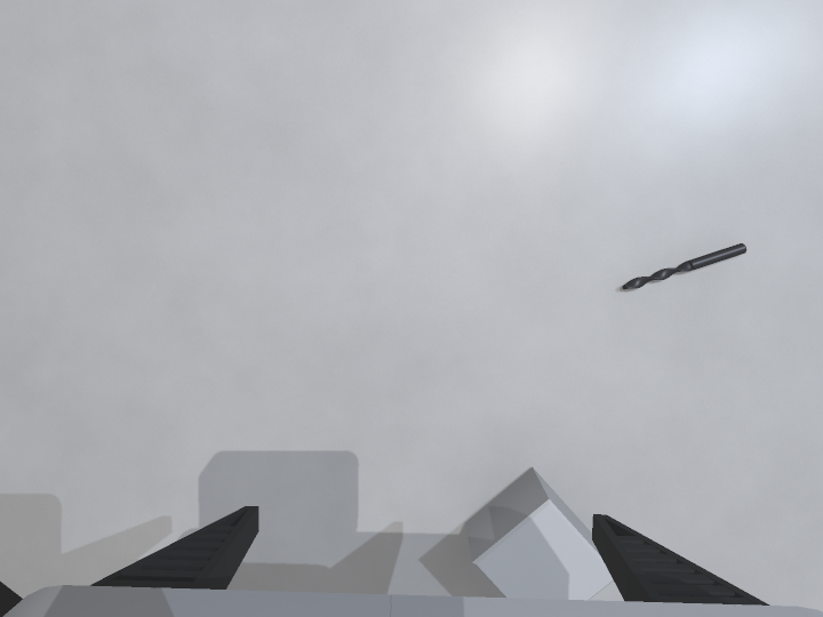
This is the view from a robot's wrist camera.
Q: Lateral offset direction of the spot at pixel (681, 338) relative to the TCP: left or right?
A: Looks like right.
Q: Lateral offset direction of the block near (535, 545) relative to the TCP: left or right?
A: Looks like right.
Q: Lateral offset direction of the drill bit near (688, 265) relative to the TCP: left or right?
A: Looks like right.
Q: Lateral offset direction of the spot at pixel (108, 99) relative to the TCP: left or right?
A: Looks like left.
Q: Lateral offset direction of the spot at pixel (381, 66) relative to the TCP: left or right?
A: Looks like left.
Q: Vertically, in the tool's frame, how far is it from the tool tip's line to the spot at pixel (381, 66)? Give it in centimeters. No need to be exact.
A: A correction of 17cm up.
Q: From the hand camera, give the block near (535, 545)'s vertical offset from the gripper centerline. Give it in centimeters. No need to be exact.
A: 4cm down in the tool frame.
